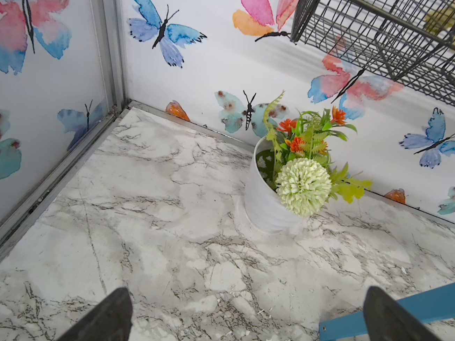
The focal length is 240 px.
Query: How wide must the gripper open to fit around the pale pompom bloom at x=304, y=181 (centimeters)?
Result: 6.1
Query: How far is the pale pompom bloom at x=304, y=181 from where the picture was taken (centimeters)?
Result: 27.0
